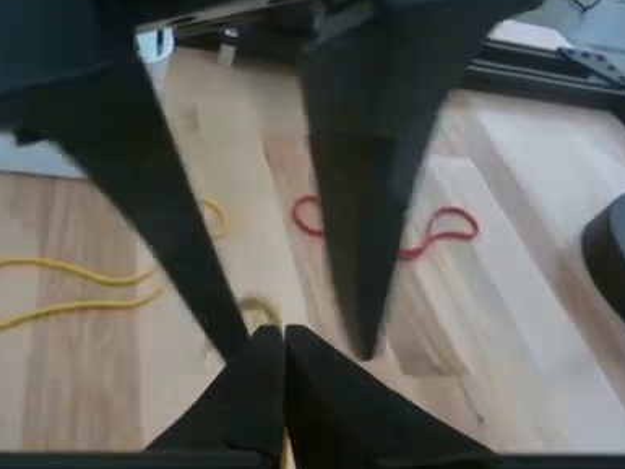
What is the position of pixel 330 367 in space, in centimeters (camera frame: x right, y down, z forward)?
(0.3, 2.1, 8.4)

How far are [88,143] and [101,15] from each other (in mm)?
20

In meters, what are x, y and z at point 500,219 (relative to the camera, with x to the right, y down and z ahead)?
(0.131, -0.010, 0.398)

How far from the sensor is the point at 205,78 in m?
0.395

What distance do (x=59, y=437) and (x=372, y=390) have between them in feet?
0.551

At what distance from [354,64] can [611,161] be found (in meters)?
0.491

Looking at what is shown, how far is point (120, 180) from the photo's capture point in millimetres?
90

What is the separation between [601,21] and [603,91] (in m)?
3.715

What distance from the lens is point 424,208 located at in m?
0.377

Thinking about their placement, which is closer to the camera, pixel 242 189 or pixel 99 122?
pixel 99 122

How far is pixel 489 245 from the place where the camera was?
373 millimetres

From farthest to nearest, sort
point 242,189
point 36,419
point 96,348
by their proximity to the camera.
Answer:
point 242,189 > point 96,348 > point 36,419

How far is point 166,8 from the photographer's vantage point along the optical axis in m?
0.100

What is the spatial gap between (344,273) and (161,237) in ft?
0.139

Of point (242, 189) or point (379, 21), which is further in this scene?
point (242, 189)

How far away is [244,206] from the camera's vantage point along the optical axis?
31.6 centimetres

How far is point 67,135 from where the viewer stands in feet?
0.265

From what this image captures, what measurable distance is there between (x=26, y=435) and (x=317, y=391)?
0.166m

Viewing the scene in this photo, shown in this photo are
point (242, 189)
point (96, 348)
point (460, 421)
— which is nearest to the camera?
point (96, 348)

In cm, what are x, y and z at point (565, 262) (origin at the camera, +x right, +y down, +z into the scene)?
(17.1, 2.0, 38.9)

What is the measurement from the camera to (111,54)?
8.0 cm

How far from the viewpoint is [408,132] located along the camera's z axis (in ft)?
0.341

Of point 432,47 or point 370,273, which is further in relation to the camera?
point 370,273
